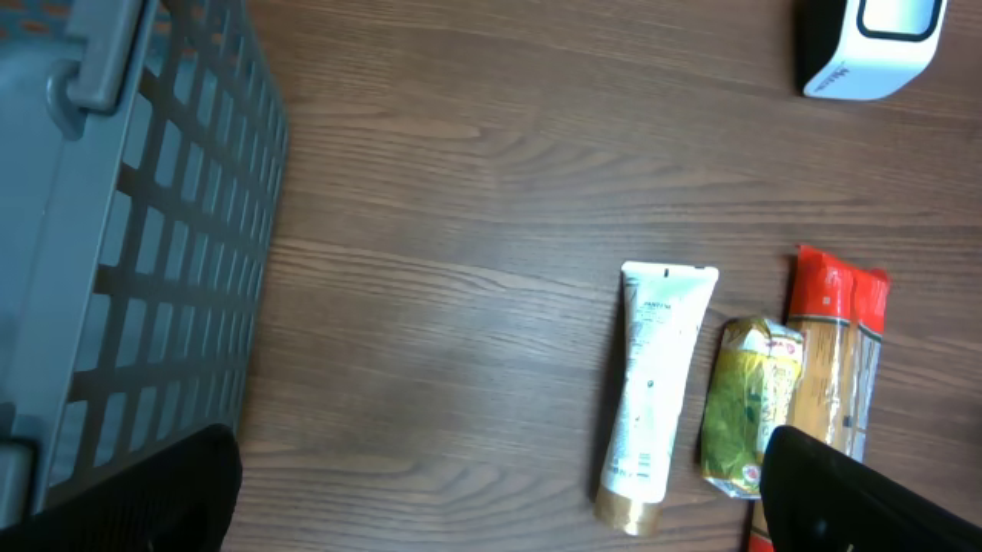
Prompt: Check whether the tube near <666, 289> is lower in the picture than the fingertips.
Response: no

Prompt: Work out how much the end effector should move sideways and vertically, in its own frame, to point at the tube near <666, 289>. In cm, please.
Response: right by 13.8 cm, then down by 11.1 cm

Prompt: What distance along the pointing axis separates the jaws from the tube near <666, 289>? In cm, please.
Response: ~28.2 cm

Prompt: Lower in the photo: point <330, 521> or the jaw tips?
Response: point <330, 521>

